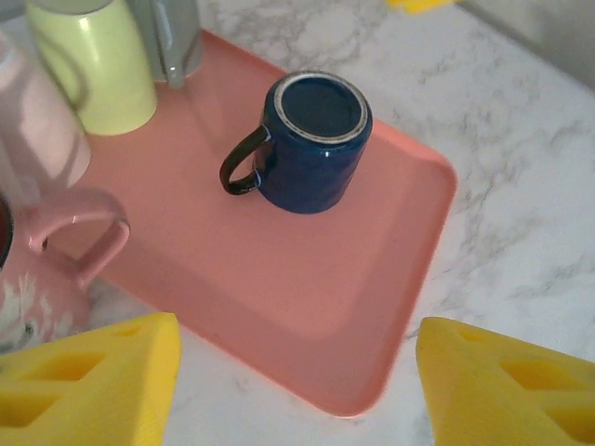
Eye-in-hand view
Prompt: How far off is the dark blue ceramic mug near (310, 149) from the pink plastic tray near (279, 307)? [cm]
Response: Somewhere around 12.0 centimeters.

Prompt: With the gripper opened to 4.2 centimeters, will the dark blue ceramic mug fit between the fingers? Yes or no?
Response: No

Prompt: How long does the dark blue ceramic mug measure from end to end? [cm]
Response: Best guess, 11.5 centimeters.

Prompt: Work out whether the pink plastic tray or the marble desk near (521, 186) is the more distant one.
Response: The marble desk lies farther out.

